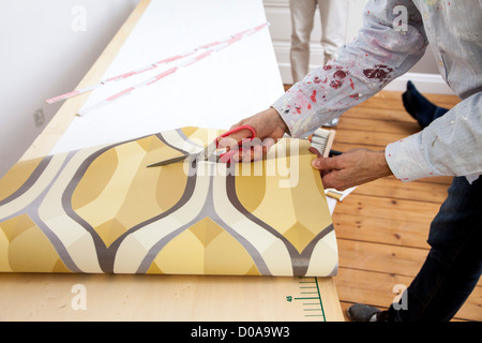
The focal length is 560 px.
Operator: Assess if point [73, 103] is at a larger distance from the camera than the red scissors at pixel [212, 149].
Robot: Yes.
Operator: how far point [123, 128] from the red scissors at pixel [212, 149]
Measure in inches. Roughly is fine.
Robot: 11 in.
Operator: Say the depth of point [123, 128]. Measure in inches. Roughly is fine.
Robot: 51 in.
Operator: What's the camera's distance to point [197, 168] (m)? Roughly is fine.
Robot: 1.13 m.
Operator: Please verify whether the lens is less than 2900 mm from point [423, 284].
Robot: Yes.
